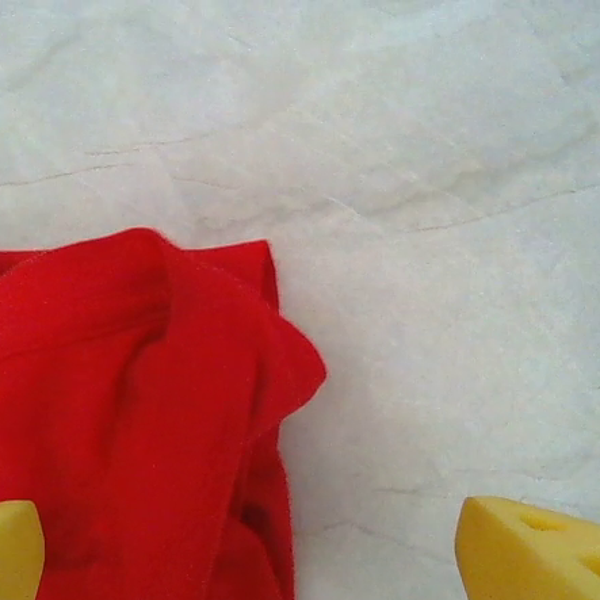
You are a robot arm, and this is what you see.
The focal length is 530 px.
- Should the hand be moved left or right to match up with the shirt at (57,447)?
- For the shirt at (57,447), it's left.
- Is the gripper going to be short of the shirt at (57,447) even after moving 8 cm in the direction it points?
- No.
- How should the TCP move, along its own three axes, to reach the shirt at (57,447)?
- It's 5.3 cm left, 2.4 cm down and 5.1 cm forward.
